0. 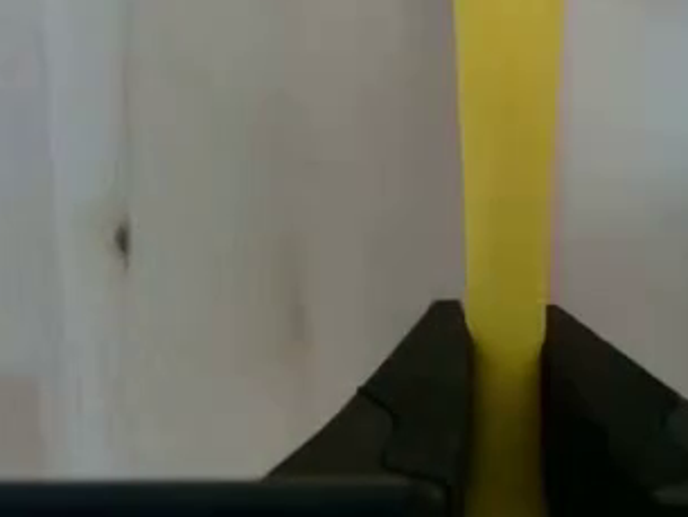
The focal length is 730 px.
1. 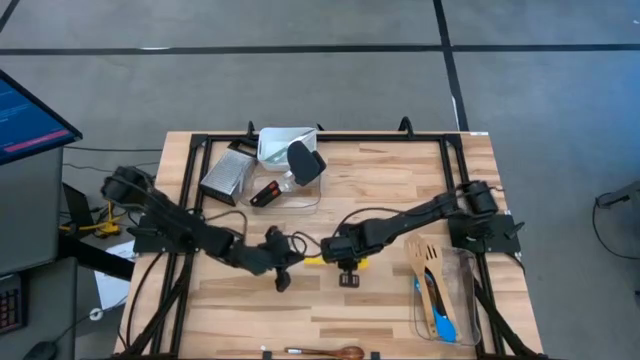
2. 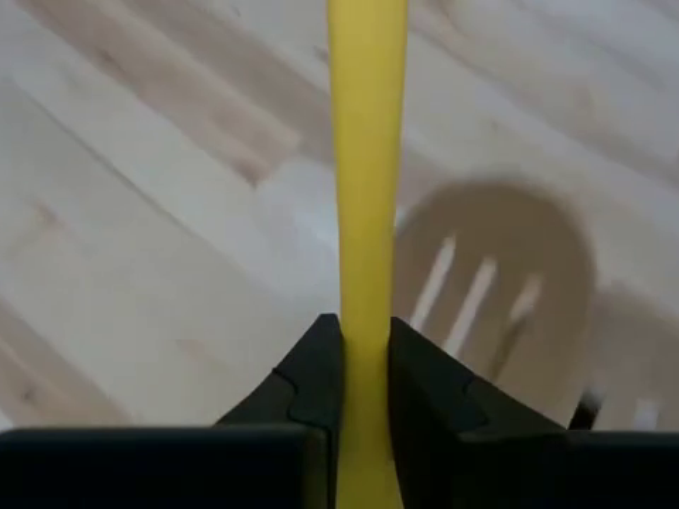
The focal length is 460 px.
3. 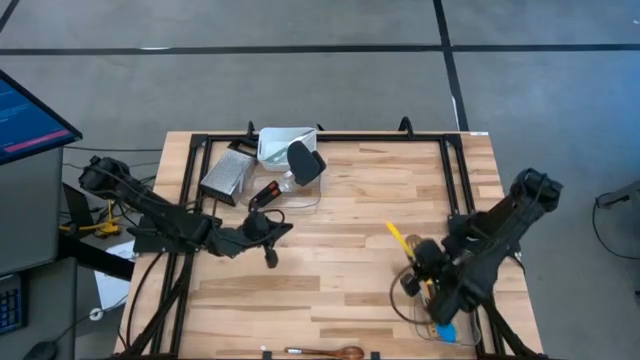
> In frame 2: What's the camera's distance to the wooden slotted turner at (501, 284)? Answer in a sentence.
The depth is 26.0 cm.
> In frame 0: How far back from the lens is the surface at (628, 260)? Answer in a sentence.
It's 12.0 cm away.
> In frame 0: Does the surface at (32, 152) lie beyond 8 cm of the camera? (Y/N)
Y
